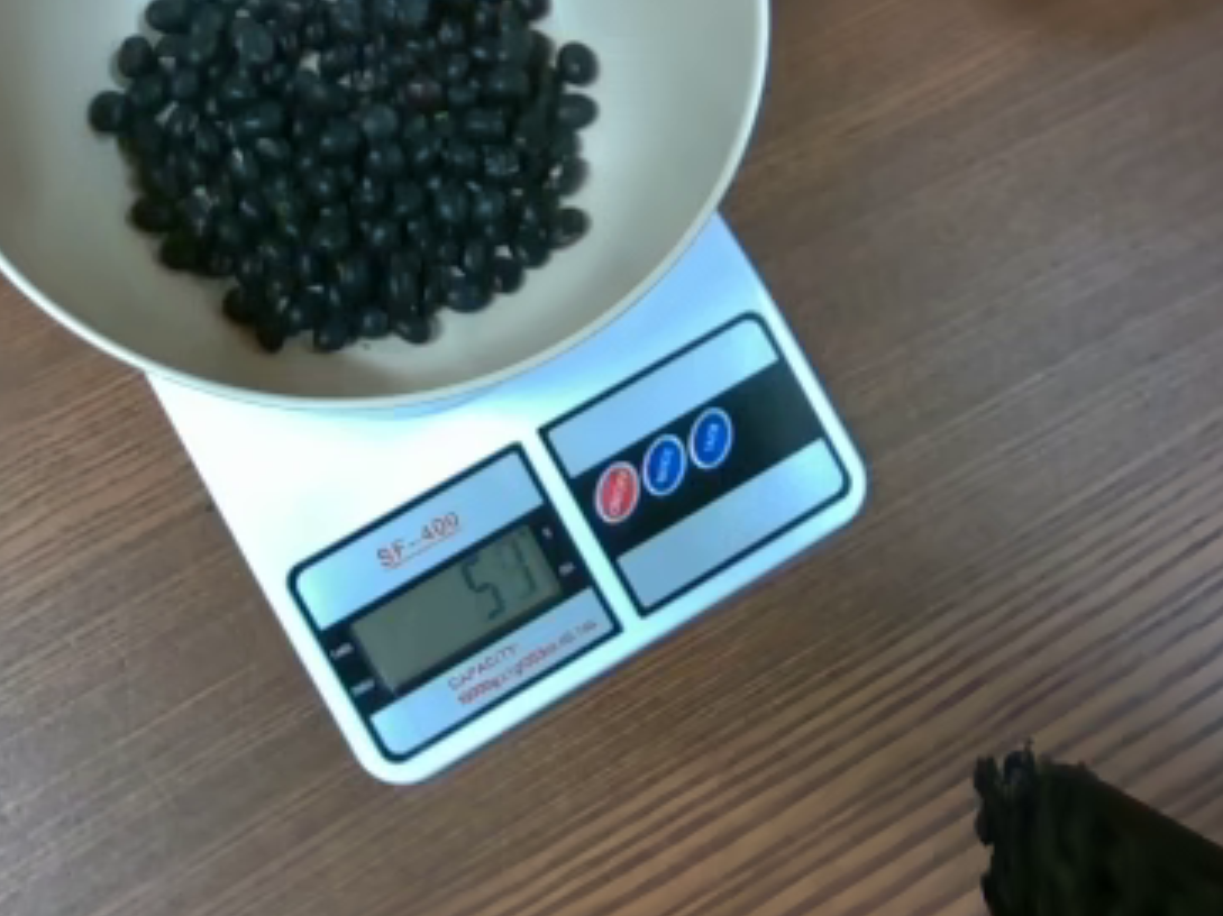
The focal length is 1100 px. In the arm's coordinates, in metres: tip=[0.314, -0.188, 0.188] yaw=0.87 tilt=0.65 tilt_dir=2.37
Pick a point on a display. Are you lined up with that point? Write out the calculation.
Display: pixel (496, 584)
Where the gripper would land if lowered vertically: (461, 694)
Offset right in the image ≈ 0.008 m
Offset up in the image ≈ 0.028 m
Image right, in the arm's axes = (cos(yaw), sin(yaw)) = (cos(0.87), sin(0.87)) = (0.645, 0.764)
Image up, in the arm's axes = (-sin(yaw), cos(yaw)) = (-0.764, 0.645)
Move = offset right × image right + offset up × image up = 0.008 × (0.645, 0.764) + 0.028 × (-0.764, 0.645) = (-0.016, 0.024) m
Target = tip + move = (0.314, -0.188) + (-0.016, 0.024) = (0.298, -0.164) m
Length of the move = √((-0.016)² + 0.024²) = 0.029 m
Lined up (within 0.02 m)? 0.029 ≥ 0.02, so no
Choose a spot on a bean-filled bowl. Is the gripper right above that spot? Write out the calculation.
Bean-filled bowl: pixel (311, 250)
Where the gripper would land if lowered vertically: (461, 694)
Offset right in the image ≈ -0.038 m
Offset up in the image ≈ 0.104 m
Image right, in the arm's axes = (cos(yaw), sin(yaw)) = (cos(0.87), sin(0.87)) = (0.645, 0.764)
Image up, in the arm's axes = (-sin(yaw), cos(yaw)) = (-0.764, 0.645)
Move = offset right × image right + offset up × image up = -0.038 × (0.645, 0.764) + 0.104 × (-0.764, 0.645) = (-0.104, 0.038) m
Target = tip + move = (0.314, -0.188) + (-0.104, 0.038) = (0.210, -0.150) m
Length of the move = √((-0.104)² + 0.038²) = 0.111 m
Lined up (within 0.02 m)? 0.111 ≥ 0.02, so no
